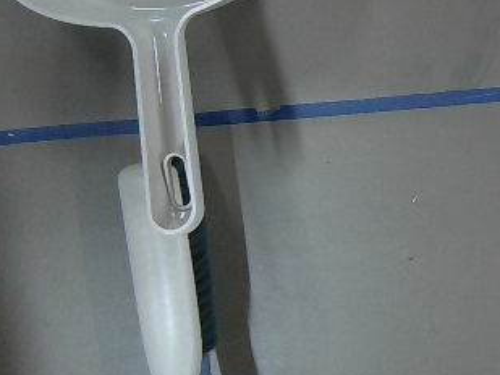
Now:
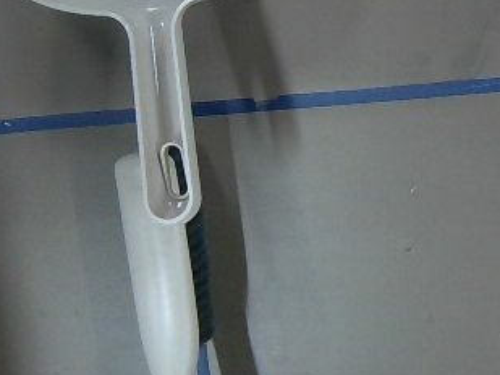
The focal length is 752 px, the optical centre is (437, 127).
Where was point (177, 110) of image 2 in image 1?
[180, 121]
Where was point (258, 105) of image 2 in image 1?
[260, 115]
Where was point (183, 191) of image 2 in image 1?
[186, 201]
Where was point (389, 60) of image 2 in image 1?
[390, 70]
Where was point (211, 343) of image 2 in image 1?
[213, 353]
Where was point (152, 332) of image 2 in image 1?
[155, 342]
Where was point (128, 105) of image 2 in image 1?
[131, 116]
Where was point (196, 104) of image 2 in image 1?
[199, 114]
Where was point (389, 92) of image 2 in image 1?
[390, 102]
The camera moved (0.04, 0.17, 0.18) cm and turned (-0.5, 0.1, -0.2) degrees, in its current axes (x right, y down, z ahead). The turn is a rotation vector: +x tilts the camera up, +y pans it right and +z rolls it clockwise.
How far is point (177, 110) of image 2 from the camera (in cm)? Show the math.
In image 1: (180, 121)
Lens distortion: small
Without the rotation = (180, 121) rotated by (0.5, -0.1, 0.2) degrees = (179, 114)
Disparity in y = 114 - 110 = 4 px, too small to triangulate
Depth ~ 43.6 cm
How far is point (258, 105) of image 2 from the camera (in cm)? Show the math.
In image 1: (260, 115)
Lens distortion: small
Without the rotation = (260, 115) rotated by (0.5, -0.1, 0.2) degrees = (259, 108)
Disparity in y = 108 - 105 = 3 px, too small to triangulate
Depth ~ 51.0 cm
